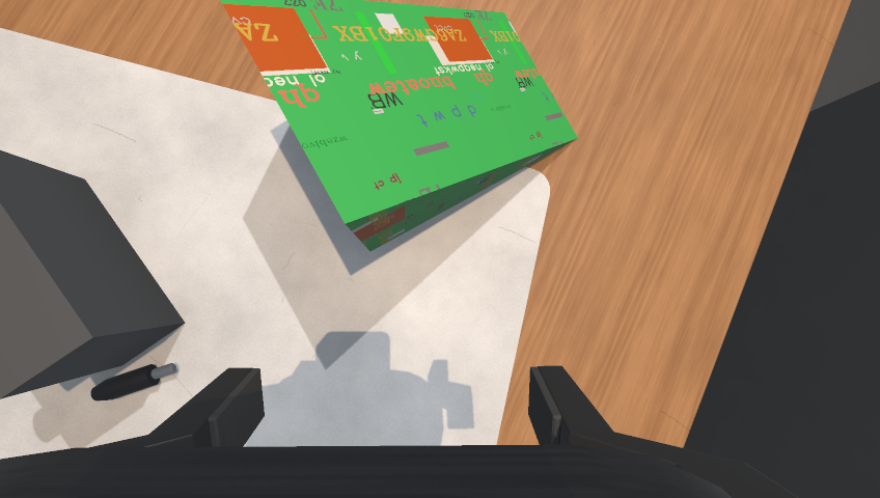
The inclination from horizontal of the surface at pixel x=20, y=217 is 90°.
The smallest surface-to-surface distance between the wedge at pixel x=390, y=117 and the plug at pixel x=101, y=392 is 11.9 cm.
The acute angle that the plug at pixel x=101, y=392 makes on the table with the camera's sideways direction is 19°.
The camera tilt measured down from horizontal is 83°.
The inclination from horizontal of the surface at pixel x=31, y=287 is 0°.
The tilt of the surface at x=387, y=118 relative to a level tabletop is 36°.
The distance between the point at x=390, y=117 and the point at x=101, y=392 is 20.3 cm.
